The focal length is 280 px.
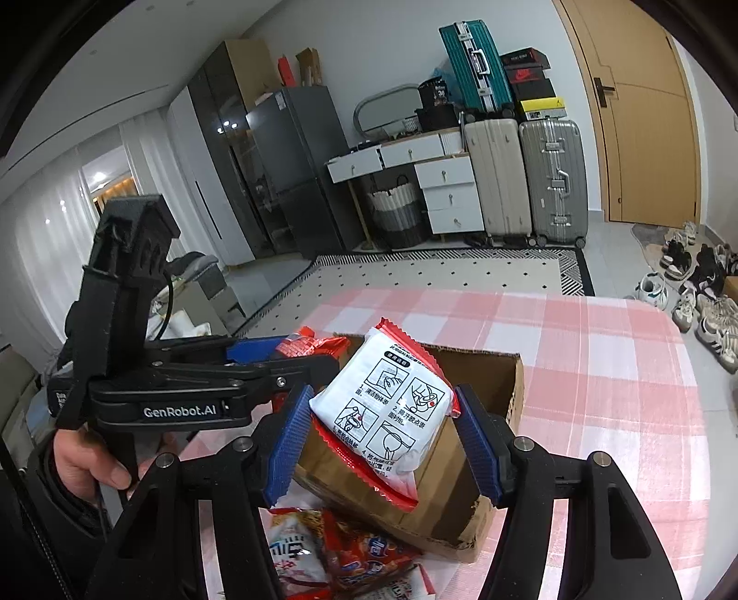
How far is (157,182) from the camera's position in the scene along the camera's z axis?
7.517 feet

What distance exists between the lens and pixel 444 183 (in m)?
1.598

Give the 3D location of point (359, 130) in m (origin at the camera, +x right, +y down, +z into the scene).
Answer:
(-0.179, -1.513, 1.904)

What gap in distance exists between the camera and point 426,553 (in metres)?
0.183

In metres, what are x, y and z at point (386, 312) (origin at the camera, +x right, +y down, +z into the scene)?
(0.009, -0.013, 0.549)

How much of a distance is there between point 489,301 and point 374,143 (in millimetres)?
1702

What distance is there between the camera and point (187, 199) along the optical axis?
2668mm

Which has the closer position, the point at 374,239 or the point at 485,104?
the point at 485,104

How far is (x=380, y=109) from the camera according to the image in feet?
5.693

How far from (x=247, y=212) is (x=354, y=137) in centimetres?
129.5

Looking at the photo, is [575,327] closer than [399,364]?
No

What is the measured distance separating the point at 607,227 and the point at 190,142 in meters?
4.040

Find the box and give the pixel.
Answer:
(512, 392)

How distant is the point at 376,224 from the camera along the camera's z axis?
2.067m

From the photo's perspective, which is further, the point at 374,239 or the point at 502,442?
the point at 374,239

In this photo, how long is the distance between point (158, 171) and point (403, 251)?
10.326 ft

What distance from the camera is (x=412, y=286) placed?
1563 millimetres

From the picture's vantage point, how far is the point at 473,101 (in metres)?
1.229
